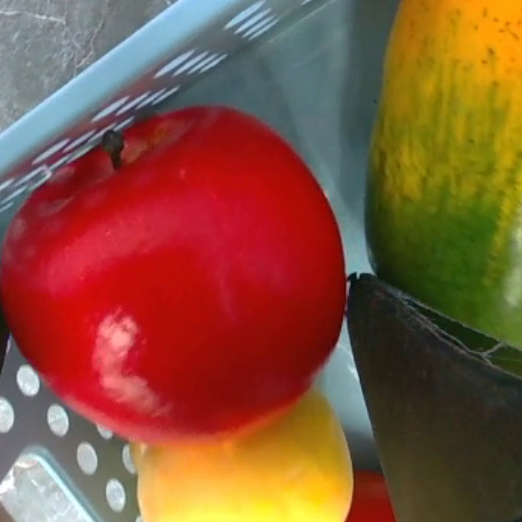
how wide the red apple near 172,272 is? 7.3 cm
What's the length of the vector from the orange-yellow fruit near 252,501 to the red apple near 172,272? 6.8 cm
From this vantage point, how far off is the orange-yellow fruit near 252,501? 14.1 cm
